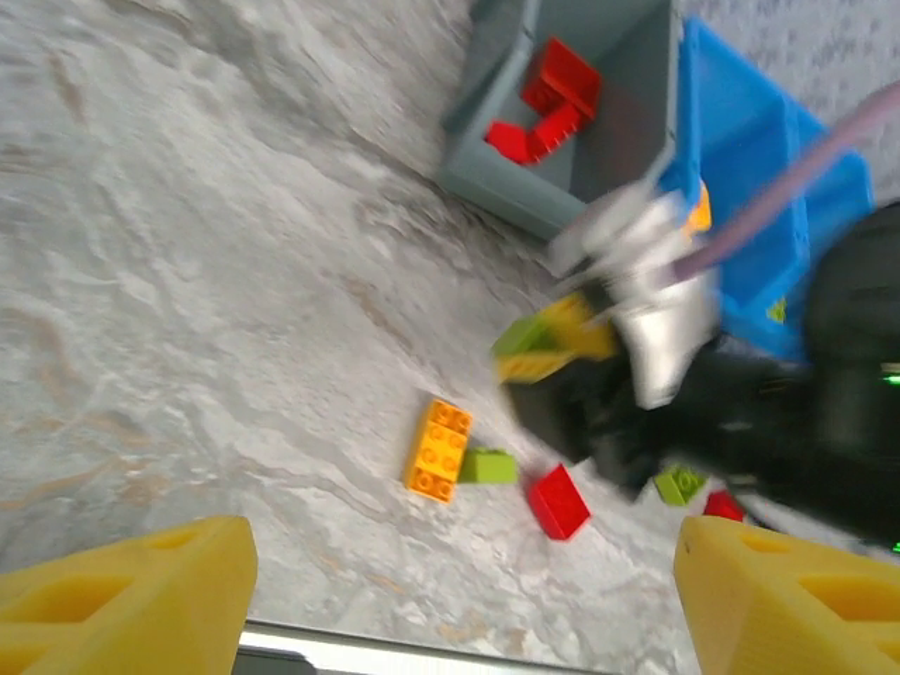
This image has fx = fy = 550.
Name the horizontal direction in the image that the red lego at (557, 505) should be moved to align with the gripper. left
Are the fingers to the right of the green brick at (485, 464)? nope
